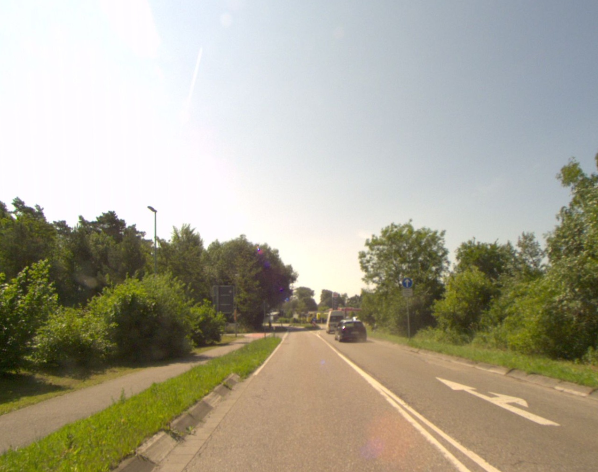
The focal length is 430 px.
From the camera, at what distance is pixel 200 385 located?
30.7 ft

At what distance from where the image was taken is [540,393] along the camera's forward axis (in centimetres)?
833

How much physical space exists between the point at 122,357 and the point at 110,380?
5437 millimetres

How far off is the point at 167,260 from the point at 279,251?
798 inches

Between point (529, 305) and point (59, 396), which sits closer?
point (59, 396)

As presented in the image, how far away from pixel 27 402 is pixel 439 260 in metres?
33.5

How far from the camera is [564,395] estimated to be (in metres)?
8.00

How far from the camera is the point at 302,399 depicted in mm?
8142

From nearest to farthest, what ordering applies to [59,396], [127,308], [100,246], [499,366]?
[59,396]
[499,366]
[127,308]
[100,246]

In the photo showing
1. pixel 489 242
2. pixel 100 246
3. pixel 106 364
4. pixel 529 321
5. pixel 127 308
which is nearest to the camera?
pixel 529 321

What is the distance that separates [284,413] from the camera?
7.05 m

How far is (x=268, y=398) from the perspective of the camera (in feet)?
27.7

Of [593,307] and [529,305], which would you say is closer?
[593,307]

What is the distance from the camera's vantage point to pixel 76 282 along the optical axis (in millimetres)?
55095

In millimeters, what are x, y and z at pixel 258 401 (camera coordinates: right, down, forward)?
(-838, 3376, 8305)

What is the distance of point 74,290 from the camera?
50.6 metres

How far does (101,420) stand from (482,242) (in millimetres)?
38285

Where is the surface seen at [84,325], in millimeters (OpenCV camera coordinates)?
(-8434, 3522, 16482)

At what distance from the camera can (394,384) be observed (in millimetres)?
9864

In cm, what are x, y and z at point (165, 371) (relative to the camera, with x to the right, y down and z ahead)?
(-478, 483, 1463)

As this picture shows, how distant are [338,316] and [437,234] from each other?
11960 mm

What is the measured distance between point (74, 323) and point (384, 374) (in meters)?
10.7

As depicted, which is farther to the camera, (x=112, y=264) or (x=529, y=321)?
(x=112, y=264)
